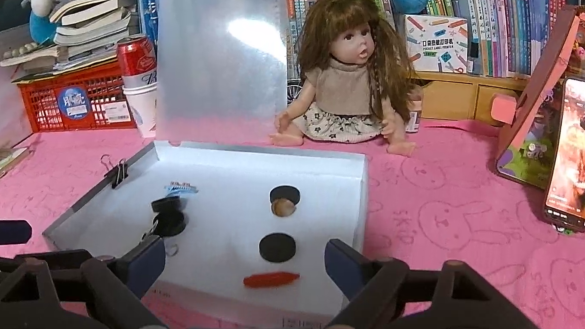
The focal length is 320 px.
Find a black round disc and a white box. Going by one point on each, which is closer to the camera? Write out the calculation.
Black round disc: pixel (276, 248), depth ≈ 28.1 cm
White box: pixel (224, 186), depth ≈ 38.4 cm
Depths: 28.1 < 38.4
Closer: black round disc
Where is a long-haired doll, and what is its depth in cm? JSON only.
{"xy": [355, 68], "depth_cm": 42.6}
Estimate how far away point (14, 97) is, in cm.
64.2
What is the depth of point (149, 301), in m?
0.243
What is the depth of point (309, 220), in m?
0.314
